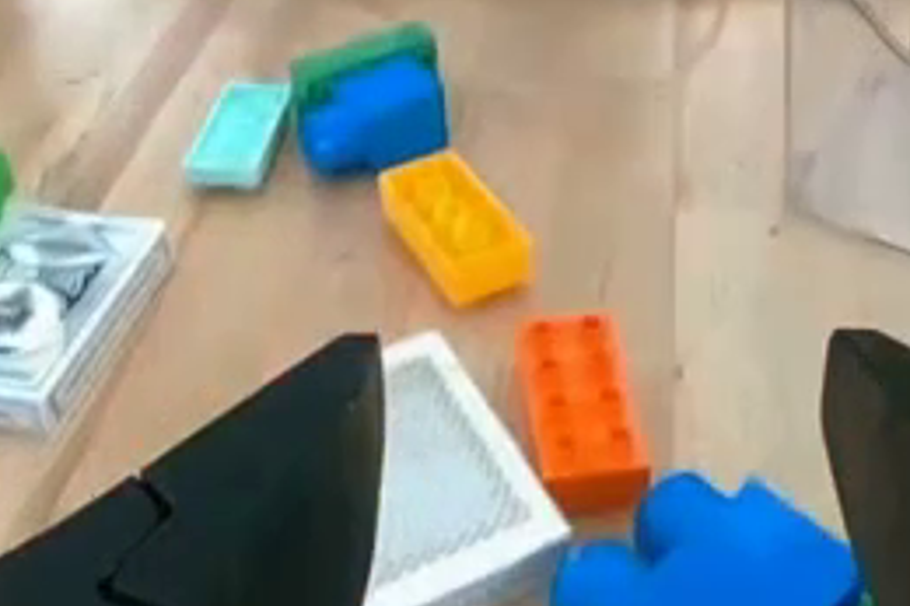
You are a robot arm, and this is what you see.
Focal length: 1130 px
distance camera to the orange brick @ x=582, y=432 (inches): 13.2
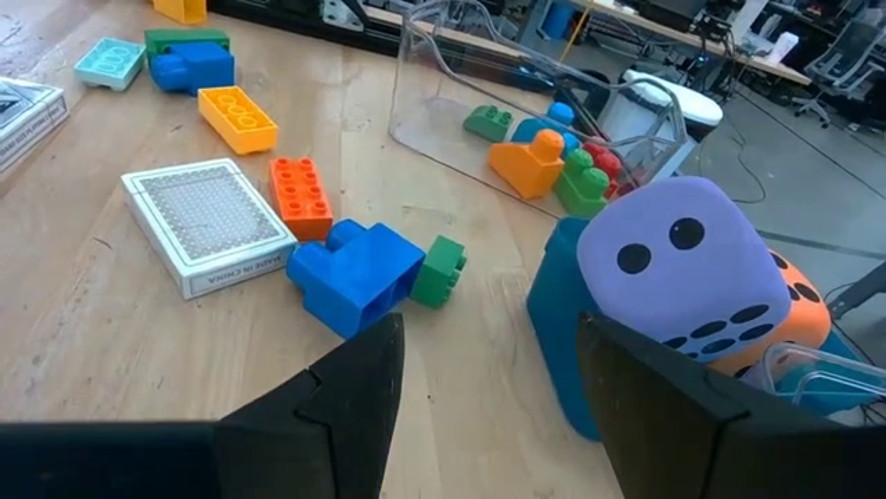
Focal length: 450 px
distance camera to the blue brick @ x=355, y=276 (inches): 9.7
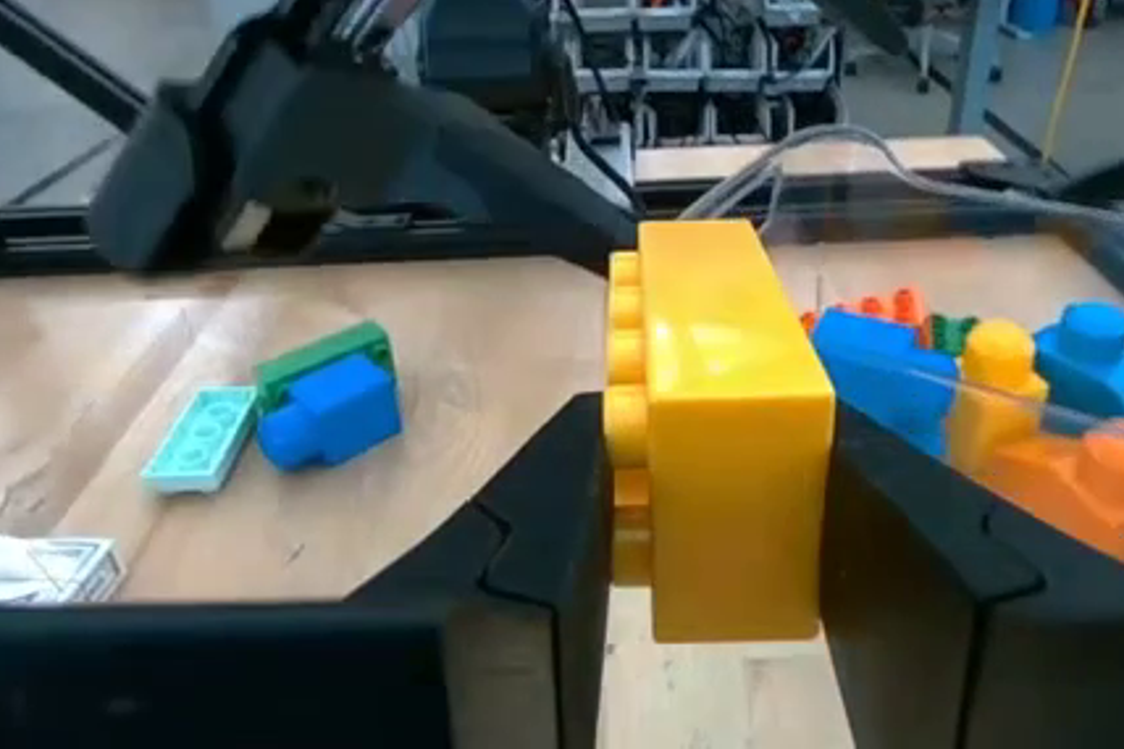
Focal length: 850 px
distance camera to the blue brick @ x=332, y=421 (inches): 14.8
